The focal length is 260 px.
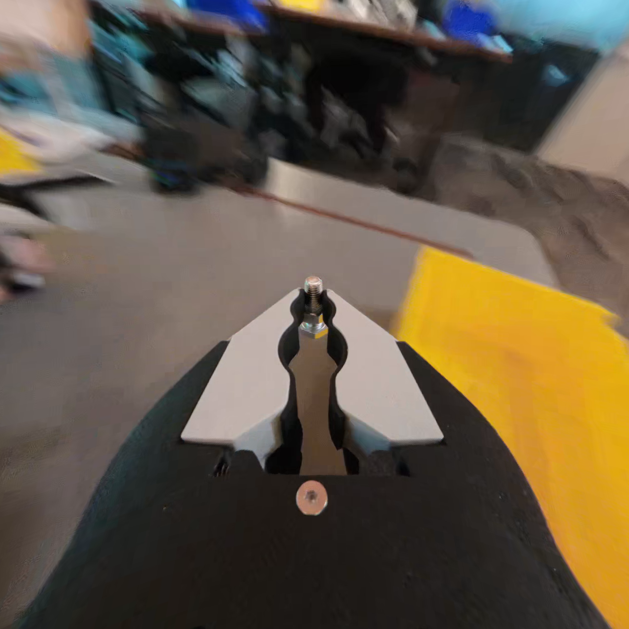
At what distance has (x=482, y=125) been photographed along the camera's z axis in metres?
3.063

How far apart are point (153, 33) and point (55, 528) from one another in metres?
2.229

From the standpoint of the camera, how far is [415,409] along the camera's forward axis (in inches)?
2.79

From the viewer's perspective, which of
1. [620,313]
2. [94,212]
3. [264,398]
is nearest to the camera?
[264,398]

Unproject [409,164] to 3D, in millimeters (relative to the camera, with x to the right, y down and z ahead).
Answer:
(884, -1391, 2443)

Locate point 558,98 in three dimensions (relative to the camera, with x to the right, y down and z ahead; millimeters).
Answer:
(2533, -2247, 2741)

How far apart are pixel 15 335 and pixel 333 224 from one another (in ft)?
1.528

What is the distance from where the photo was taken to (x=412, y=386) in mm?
78

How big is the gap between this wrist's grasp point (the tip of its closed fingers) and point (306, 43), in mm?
1738

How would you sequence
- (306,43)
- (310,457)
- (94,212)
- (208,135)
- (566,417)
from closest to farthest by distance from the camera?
(310,457)
(566,417)
(94,212)
(208,135)
(306,43)

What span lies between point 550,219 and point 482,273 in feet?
8.760

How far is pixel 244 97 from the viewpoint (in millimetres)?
2630

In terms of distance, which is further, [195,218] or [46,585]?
[195,218]

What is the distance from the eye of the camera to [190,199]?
490 mm

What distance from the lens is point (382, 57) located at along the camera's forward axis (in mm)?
1227

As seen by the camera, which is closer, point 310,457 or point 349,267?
point 310,457

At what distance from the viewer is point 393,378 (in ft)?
0.264

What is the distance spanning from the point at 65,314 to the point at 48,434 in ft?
0.466

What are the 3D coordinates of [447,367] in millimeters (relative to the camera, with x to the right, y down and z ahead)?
(170, 67, 336)

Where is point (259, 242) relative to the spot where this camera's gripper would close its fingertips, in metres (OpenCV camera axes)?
(-0.092, -0.107, 0.289)

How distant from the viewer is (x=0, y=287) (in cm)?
29.5

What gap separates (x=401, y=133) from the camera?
116.40 inches

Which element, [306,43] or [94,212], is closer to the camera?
[94,212]

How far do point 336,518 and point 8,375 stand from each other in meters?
0.372

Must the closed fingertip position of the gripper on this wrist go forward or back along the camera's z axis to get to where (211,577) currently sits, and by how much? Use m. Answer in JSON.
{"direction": "back", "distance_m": 0.112}

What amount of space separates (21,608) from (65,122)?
84.4cm

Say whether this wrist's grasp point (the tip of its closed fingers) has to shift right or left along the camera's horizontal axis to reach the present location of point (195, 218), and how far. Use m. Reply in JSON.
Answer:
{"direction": "left", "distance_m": 0.206}
